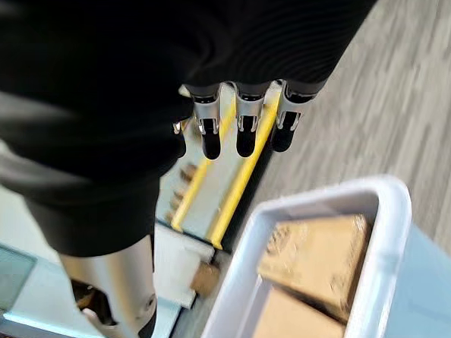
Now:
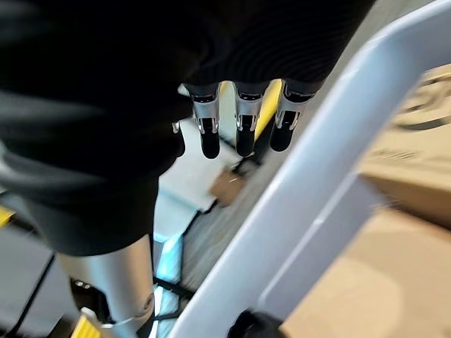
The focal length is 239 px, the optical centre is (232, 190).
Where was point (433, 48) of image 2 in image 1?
[270, 209]
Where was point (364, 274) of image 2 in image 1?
[268, 317]
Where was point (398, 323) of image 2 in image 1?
[278, 335]
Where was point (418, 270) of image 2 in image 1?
[282, 308]
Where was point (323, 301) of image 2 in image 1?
out of view
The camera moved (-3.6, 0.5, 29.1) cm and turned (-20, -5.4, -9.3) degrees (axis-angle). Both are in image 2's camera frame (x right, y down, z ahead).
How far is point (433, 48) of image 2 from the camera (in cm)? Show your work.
Match in image 1: (270, 209)
Lens distortion: small
Corrected for the turn = (270, 209) rotated by (20, 5.4, 9.3) degrees = (298, 132)
Parallax in x = 298 - 433 = -135 px
Pixels from centre = 298 - 232 = 66 px
Depth = (focal length * move right - pixels from centre * move ahead) / parallax = (239 * (-3.6) - 66 * 29.1) / (-135) = (-860.4 - 1920.6) / (-135) = -2781 / (-135) = 20.6 cm
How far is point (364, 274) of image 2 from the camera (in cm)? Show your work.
Match in image 1: (268, 317)
Lens distortion: small
Corrected for the turn = (268, 317) rotated by (20, 5.4, 9.3) degrees = (273, 230)
Parallax in x = 273 - 364 = -91 px
Pixels from centre = 273 - 232 = 41 px
Depth = (focal length * move right - pixels from centre * move ahead) / parallax = (239 * (-3.6) - 41 * 29.1) / (-91) = (-860.4 - 1193.1) / (-91) = -2053.5 / (-91) = 22.6 cm
